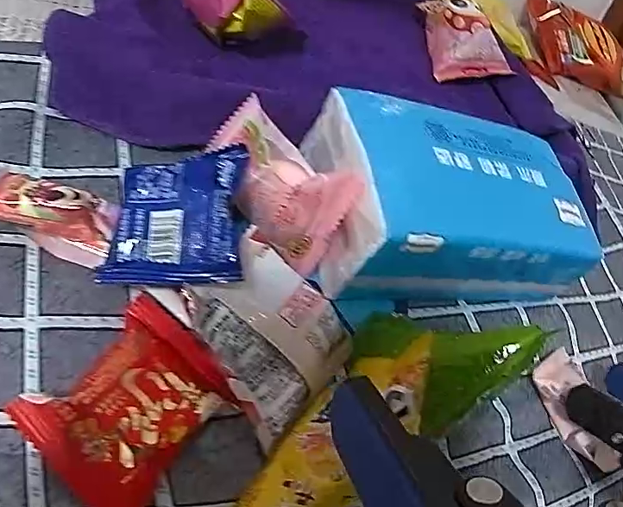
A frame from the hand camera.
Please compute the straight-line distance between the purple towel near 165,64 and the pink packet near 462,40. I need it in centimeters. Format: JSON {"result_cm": 27}
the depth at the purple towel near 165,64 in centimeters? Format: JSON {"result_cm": 24}
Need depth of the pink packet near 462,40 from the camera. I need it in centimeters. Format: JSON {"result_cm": 40}
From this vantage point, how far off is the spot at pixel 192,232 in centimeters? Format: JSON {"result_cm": 19}
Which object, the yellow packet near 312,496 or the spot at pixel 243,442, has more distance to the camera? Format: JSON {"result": "spot at pixel 243,442"}
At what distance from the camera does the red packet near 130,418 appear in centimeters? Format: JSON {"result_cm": 15}
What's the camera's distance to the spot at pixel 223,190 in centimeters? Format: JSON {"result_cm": 20}
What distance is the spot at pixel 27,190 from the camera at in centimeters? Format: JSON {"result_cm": 19}
